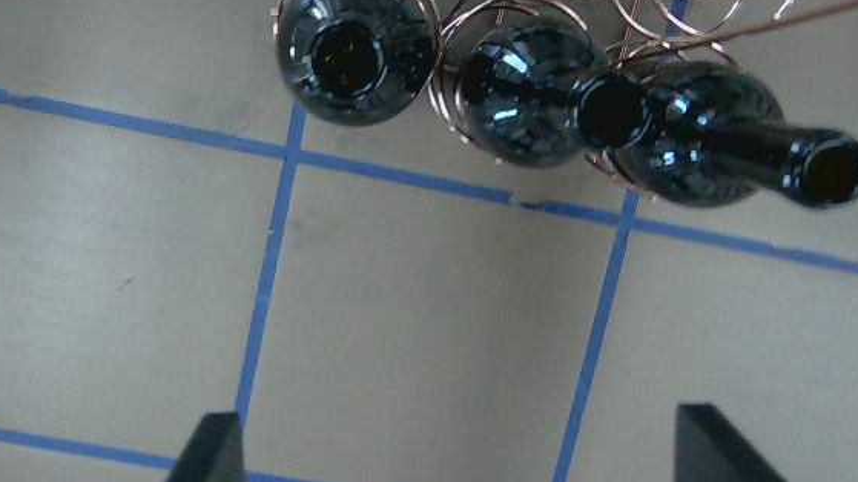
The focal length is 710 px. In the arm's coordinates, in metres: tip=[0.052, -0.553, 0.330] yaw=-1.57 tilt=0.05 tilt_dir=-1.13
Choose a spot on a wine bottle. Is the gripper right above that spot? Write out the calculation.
Wine bottle: pixel (355, 36)
Where the gripper would land: (398, 212)
Gap right in the picture ~ -0.022 m
Gap up in the picture ~ 0.094 m
Picture right, in the arm's axes = (cos(yaw), sin(yaw)) = (cos(-1.57), sin(-1.57)) = (0.001, -1.000)
Picture up, in the arm's axes = (-sin(yaw), cos(yaw)) = (1.000, 0.001)
Move = gap right * picture right + gap up * picture up = -0.022 * (0.001, -1.000) + 0.094 * (1.000, 0.001) = (0.094, 0.022) m
Goal = tip + move = (0.052, -0.553) + (0.094, 0.022) = (0.146, -0.531) m
Length of the move = sqrt(0.094**2 + 0.022**2) = 0.097 m
Lined up (within 0.02 m)? 0.097 >= 0.02, so no
